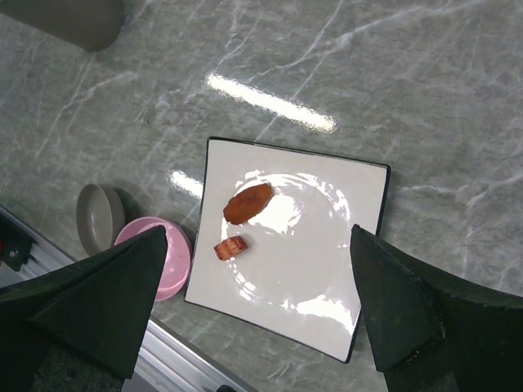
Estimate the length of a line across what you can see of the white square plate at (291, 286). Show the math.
Physical size: about 21.2 cm
Edges: (268, 329), (299, 152)
Apparent size = sqrt((299 - 268)^2 + (329 - 152)^2) = 180 px
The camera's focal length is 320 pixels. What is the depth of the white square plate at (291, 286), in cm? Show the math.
Depth = focal length * physical size / apparent size = 320 * 21.2 / 180 = 37.7 cm
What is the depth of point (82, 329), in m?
0.08
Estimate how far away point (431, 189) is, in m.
0.33
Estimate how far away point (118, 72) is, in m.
0.47
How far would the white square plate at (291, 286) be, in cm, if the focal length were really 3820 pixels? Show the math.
Depth = focal length * physical size / apparent size = 3820 * 21.2 / 180 = 449.9 cm
